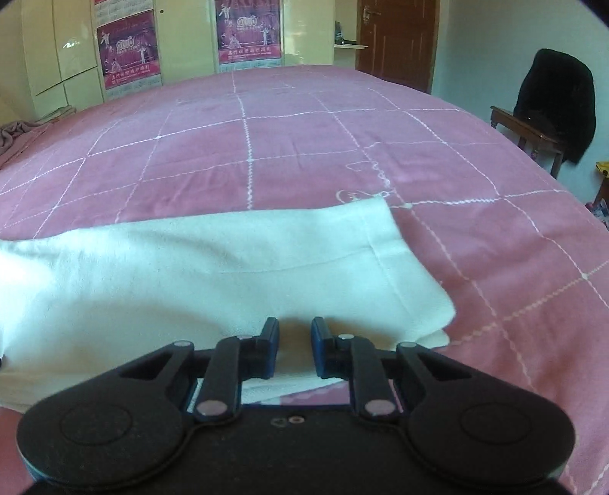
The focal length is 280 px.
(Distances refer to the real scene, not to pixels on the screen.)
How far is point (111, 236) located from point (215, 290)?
0.125 m

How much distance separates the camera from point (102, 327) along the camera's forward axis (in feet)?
0.479

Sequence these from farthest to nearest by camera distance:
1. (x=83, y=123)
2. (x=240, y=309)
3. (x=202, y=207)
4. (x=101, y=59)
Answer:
1. (x=101, y=59)
2. (x=83, y=123)
3. (x=202, y=207)
4. (x=240, y=309)

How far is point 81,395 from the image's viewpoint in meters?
0.046

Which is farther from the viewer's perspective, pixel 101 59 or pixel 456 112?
pixel 101 59

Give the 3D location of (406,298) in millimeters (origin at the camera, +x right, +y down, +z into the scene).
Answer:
(54, 26, 142)

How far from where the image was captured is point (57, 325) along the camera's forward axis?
0.144 m

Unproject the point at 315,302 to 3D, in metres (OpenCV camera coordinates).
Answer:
(0.006, 0.029, 0.147)

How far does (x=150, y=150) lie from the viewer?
36.6cm

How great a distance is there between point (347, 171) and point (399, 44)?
2335 mm

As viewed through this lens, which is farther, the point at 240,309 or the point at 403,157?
the point at 403,157

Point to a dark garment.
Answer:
(553, 103)

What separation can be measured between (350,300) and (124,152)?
1.413 ft

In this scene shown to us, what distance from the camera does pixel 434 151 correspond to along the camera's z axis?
33.8 centimetres

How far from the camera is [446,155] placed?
13.11 inches

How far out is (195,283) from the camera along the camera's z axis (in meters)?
0.173

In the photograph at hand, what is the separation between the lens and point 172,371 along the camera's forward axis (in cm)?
6.8

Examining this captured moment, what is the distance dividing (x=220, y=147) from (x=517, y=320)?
0.376m
